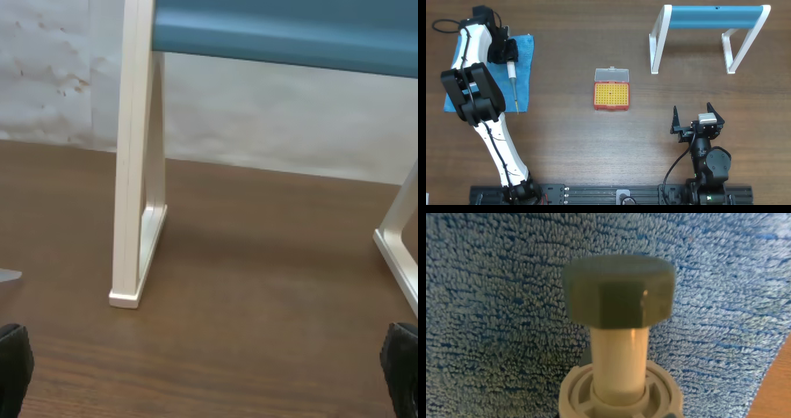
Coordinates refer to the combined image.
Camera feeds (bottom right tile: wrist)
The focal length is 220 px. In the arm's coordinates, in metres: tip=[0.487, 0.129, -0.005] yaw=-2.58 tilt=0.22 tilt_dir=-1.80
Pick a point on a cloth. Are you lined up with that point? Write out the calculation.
Cloth: pixel (482, 301)
Where the gripper would land: (610, 401)
Gap right in the image ≈ -0.043 m
Gap up in the image ≈ 0.048 m
Image right, in the arm's axes = (cos(yaw), sin(yaw)) = (cos(-2.58), sin(-2.58)) = (-0.846, -0.533)
Image up, in the arm's axes = (-sin(yaw), cos(yaw)) = (0.533, -0.846)
Move = gap right * image right + gap up * image up = -0.043 * (-0.846, -0.533) + 0.048 * (0.533, -0.846) = (0.062, -0.018) m
Target = tip + move = (0.487, 0.129) + (0.062, -0.018) = (0.549, 0.111) m
Length of the move = sqrt(0.062^2 + (-0.018)^2) = 0.065 m
Lined up (within 0.02 m)? 0.065 >= 0.02, so no
